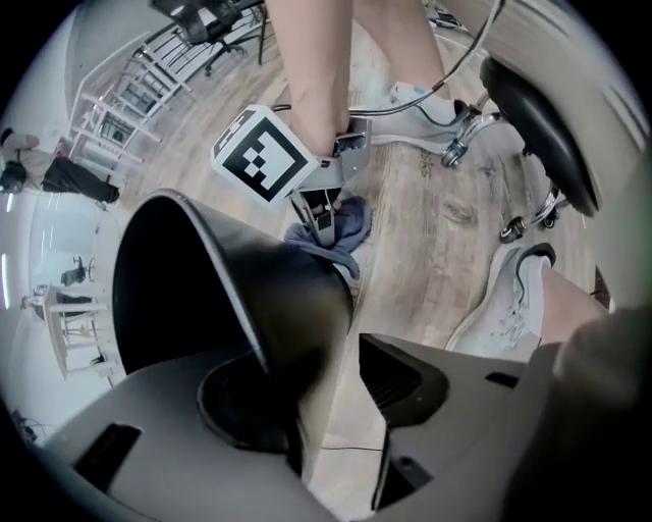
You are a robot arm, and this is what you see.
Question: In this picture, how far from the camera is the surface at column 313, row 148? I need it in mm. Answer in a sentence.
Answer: The surface at column 313, row 148 appears at a camera distance of 129mm.

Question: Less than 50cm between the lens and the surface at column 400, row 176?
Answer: yes

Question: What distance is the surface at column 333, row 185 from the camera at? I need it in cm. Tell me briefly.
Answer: The depth of the surface at column 333, row 185 is 14.5cm.

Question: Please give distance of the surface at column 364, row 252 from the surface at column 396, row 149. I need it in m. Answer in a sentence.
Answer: Measured in 3D, the distance from the surface at column 364, row 252 to the surface at column 396, row 149 is 0.254m.

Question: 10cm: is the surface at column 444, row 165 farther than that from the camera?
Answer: yes

